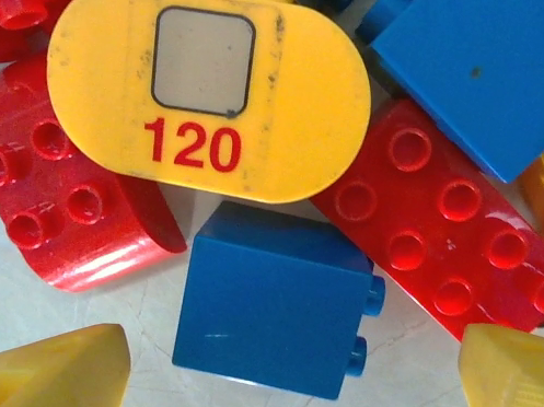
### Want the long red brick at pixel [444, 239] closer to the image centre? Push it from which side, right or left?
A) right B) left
A) right

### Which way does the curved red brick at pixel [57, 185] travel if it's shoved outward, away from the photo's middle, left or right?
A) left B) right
A) left

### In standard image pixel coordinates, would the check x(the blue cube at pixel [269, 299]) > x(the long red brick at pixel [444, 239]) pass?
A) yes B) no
B) no

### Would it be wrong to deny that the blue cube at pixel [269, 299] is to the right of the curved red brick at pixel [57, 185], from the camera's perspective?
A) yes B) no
A) yes

